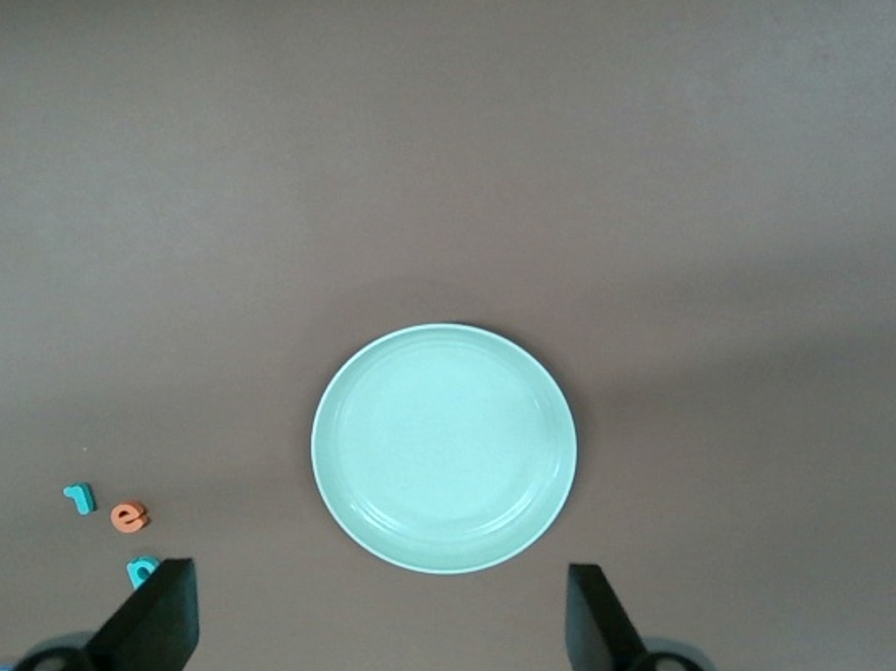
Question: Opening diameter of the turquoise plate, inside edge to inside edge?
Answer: 18.7 cm

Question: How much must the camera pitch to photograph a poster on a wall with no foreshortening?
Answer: 79°

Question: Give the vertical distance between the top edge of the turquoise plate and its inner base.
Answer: 1.9 cm

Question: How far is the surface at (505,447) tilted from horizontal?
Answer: 3°

